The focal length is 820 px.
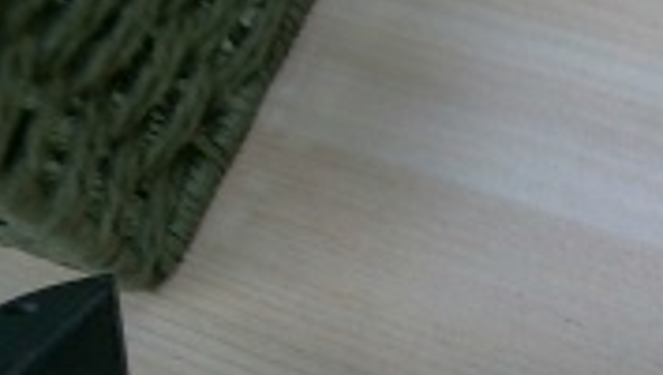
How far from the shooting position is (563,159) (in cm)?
15.1

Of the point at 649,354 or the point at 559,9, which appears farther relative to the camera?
the point at 559,9

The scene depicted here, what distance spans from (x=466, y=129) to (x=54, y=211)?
0.075 metres

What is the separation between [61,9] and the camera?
0.124 metres

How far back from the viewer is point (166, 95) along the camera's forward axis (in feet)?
0.487

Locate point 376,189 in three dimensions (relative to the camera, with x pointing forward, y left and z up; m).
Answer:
(0.160, -0.009, 0.000)

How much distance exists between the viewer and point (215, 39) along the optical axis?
155 mm

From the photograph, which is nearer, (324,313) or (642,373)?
(642,373)

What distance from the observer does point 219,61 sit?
0.159m

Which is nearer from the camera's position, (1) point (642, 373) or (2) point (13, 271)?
(1) point (642, 373)

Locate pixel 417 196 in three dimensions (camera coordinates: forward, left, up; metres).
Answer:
(0.157, -0.017, -0.002)

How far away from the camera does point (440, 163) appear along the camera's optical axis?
0.519 feet

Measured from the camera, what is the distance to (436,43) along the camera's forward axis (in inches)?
6.68

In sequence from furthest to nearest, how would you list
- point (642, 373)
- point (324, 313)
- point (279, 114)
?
point (279, 114) > point (324, 313) > point (642, 373)

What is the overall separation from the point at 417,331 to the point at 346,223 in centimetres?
2.6

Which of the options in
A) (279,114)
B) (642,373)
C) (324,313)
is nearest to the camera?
(642,373)

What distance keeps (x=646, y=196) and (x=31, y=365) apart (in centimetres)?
10.9

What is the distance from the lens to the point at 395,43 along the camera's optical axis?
0.173 metres

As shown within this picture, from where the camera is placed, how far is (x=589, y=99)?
15.4 centimetres

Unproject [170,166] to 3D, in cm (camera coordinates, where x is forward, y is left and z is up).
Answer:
(15.5, 2.9, 0.3)

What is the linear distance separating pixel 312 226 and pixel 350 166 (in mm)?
14

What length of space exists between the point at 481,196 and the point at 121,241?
6.5 cm
